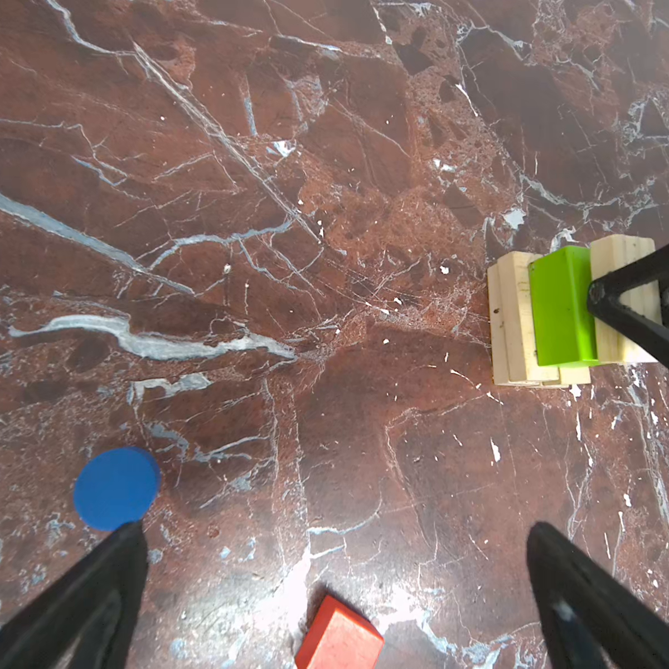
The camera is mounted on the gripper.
Before approaching the green bar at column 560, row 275, how far must I move horizontally and vertically to be lined up, in millimeters? Answer in JSON. Use signs: + is right and down.
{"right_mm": 127, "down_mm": -20}

Lateral offset direction of the blue disc relative to the TCP: left or right? Answer in JSON.
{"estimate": "left"}

What is the forward (approach-axis) distance from the jaw tips to the blue disc, in millimeters? Answer in JSON.
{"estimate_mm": 53}

I'd like the distance from the camera to the green bar. (in millimeters) Answer in JSON.
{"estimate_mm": 211}

